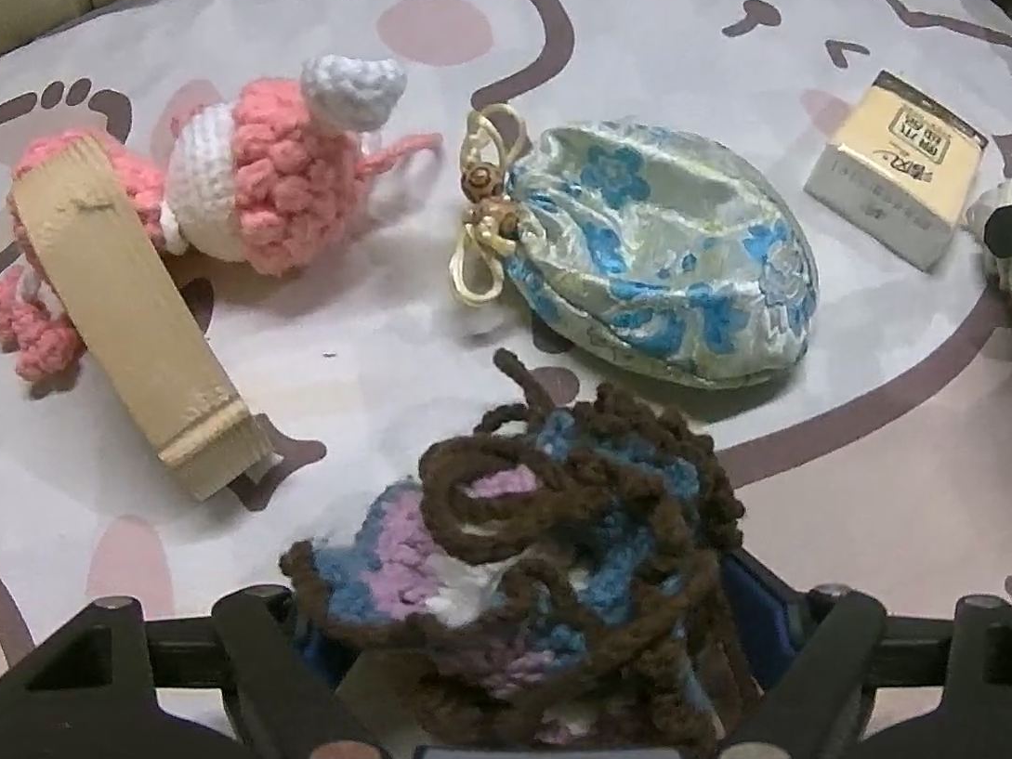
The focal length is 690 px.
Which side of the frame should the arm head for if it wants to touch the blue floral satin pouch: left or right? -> right
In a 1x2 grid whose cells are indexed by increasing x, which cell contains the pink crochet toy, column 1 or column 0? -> column 0
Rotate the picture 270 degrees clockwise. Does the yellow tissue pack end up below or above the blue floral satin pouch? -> above
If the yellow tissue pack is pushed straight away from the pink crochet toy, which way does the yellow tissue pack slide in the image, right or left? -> right
